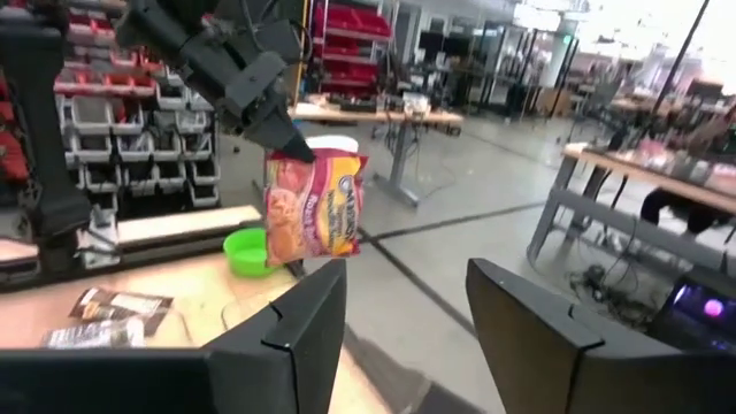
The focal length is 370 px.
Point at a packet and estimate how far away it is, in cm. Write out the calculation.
Location: (313, 190)
Opposite edges: (316, 148), (316, 257)
Apparent size = 257 - 148 = 109 px
Actual size ~ 11.8 cm
Distance = focal length * actual size / apparent size = 370 * 11.8 / 109 = 40.1 cm
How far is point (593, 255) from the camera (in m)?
2.814
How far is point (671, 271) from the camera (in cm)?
210.4
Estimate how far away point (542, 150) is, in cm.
538.5
